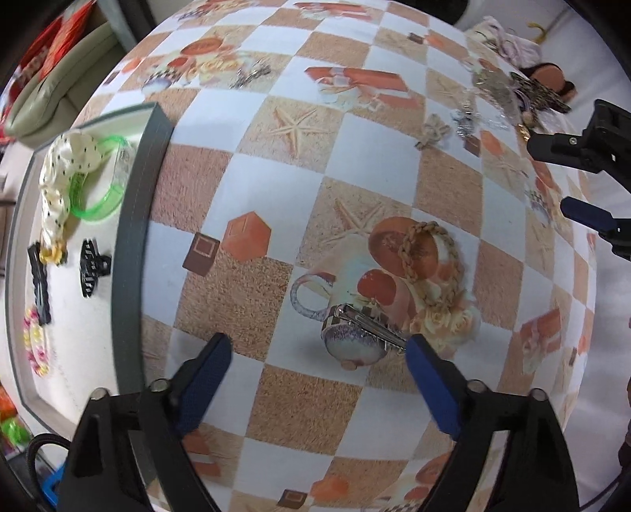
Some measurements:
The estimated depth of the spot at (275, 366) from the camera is 14 centimeters.
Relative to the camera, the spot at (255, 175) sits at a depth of 15 centimeters.
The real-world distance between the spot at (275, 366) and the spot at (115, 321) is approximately 11 centimeters.
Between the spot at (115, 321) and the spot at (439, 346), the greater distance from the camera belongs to the spot at (439, 346).
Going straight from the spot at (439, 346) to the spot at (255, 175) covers 18 centimeters.
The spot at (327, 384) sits 14 centimeters from the camera.
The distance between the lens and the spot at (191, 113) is 15 centimeters.
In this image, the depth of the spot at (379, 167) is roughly 16 centimeters.
